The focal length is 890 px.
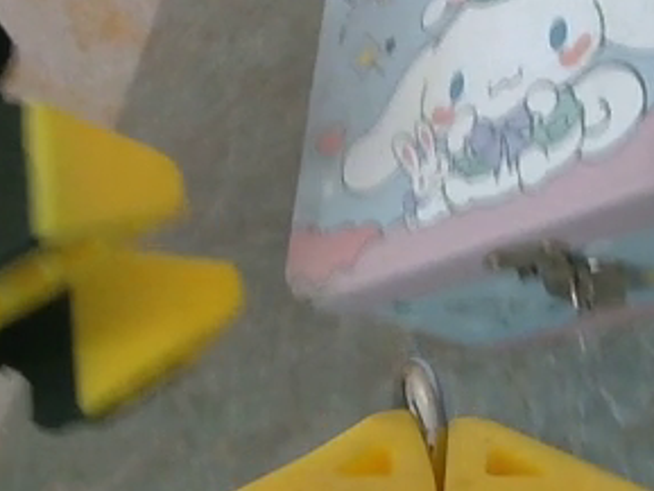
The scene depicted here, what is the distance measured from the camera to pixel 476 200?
20.2 centimetres

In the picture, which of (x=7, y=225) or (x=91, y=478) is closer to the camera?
(x=7, y=225)

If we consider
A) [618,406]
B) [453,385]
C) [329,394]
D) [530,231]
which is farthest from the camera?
[329,394]

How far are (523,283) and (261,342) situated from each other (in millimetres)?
221

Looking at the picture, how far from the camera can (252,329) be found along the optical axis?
43.5cm

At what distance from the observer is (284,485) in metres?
0.081

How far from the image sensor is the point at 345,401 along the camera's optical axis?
0.355m

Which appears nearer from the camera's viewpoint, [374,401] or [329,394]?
[374,401]

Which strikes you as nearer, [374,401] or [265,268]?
[374,401]

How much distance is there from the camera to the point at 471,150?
0.210m

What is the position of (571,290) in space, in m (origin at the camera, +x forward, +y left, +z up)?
(0.207, -0.058, -0.011)

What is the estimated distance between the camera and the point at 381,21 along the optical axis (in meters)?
0.265

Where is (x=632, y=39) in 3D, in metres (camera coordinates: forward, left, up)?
(0.175, -0.063, 0.043)

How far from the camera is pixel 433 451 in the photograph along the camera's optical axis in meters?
0.085

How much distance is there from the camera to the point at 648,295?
0.226 metres

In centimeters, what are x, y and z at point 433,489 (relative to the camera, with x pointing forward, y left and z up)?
(7.8, -0.9, -2.1)

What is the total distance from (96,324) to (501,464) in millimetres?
243

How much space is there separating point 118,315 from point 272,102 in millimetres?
215

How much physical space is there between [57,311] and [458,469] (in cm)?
25.1

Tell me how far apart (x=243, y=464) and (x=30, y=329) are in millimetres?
131

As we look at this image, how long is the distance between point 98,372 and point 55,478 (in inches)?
12.18

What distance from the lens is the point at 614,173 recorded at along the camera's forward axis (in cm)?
16.9

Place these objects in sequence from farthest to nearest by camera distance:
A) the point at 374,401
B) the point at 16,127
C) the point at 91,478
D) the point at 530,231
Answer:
the point at 91,478, the point at 374,401, the point at 16,127, the point at 530,231
